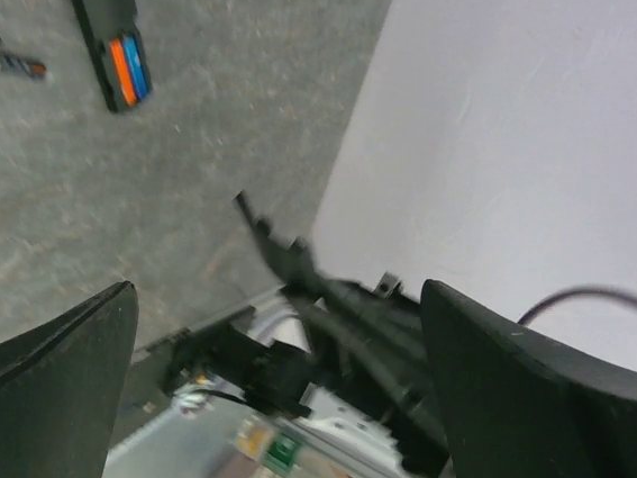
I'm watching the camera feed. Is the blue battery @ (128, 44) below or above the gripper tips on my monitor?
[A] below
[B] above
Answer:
B
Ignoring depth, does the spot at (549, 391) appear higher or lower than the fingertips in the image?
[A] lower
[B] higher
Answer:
A
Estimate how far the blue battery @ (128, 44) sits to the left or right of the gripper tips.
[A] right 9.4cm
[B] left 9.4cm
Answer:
B
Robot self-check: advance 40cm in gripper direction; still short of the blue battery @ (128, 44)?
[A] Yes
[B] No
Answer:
B
